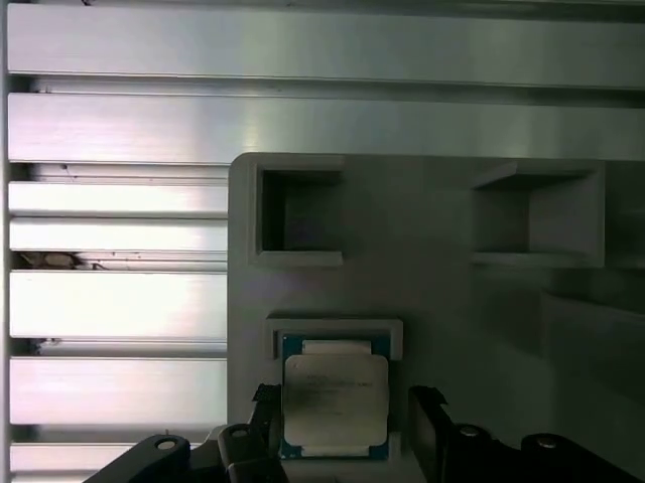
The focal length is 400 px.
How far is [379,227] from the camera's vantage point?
0.18m

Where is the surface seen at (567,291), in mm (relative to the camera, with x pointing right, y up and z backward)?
(111, -20, -179)

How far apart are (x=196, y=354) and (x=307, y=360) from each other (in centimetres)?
5.6

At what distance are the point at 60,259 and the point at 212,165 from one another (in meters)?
0.08

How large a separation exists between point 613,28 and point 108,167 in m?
0.24

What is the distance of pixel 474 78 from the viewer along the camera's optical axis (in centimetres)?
18.2

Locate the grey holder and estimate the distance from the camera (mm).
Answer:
[423, 283], 177 mm

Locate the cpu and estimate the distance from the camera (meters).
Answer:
[334, 400], 0.162 meters

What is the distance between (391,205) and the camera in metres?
0.18

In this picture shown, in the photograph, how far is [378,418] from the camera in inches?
6.44

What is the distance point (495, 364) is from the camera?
0.588 feet

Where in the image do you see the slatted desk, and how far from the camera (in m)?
(122,302), 0.180 m

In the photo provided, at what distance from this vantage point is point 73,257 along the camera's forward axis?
183mm

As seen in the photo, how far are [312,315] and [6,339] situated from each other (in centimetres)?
14.0

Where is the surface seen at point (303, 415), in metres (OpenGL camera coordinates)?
(-0.008, -0.069, -0.162)

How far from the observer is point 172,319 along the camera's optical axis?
0.18m

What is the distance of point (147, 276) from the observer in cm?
18.0
